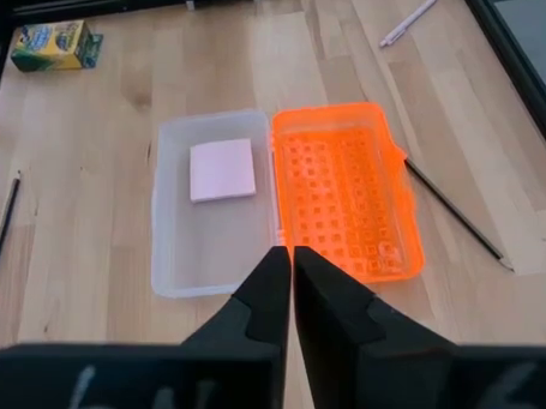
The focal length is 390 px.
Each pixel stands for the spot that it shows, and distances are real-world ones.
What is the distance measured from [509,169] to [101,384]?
1.712ft

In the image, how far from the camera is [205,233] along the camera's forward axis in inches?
17.15

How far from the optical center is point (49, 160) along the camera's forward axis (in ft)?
1.619

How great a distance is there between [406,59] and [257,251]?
34.9 centimetres

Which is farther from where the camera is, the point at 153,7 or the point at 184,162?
the point at 153,7

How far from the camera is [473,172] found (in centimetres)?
46.5

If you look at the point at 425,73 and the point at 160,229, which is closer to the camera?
the point at 160,229

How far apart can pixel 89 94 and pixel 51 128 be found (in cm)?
7.4

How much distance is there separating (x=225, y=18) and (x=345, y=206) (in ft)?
1.225

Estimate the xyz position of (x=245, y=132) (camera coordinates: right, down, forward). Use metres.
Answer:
(-0.036, -0.093, 0.502)

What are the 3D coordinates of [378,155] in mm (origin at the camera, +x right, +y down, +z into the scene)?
(125, -59, 474)

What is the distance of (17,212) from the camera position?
459 mm

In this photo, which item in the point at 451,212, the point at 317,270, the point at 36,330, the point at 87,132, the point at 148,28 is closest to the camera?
the point at 317,270

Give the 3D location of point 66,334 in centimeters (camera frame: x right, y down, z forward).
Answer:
(-21.4, 13.4, 39.0)

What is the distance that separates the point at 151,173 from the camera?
47.8 cm

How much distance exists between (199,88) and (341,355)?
0.522 meters

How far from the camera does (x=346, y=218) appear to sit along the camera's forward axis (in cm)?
43.8

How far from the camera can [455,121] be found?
0.500 m

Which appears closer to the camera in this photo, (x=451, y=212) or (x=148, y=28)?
(x=451, y=212)

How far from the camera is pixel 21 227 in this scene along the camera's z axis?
0.449 meters

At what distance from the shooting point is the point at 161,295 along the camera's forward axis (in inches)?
15.98

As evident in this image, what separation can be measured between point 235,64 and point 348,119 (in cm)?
18.9

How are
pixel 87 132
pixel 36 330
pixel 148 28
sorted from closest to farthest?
pixel 36 330, pixel 87 132, pixel 148 28
